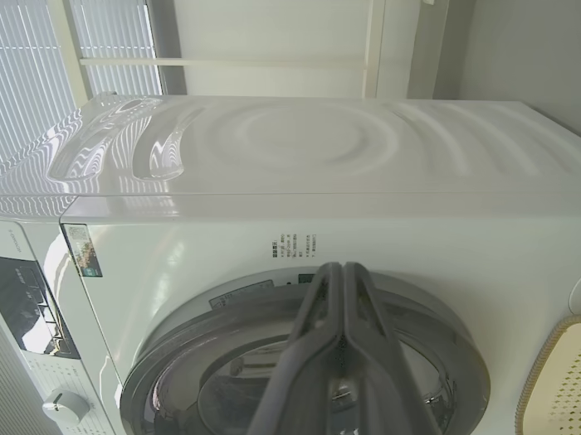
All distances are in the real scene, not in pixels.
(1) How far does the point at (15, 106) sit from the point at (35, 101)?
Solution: 7.7 cm
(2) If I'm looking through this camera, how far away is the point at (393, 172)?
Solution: 53.6 cm
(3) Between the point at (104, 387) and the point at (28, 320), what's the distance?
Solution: 13.9 cm
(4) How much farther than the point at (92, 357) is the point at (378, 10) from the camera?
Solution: 71.5 cm
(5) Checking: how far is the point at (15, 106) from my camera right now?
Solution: 161.6 cm
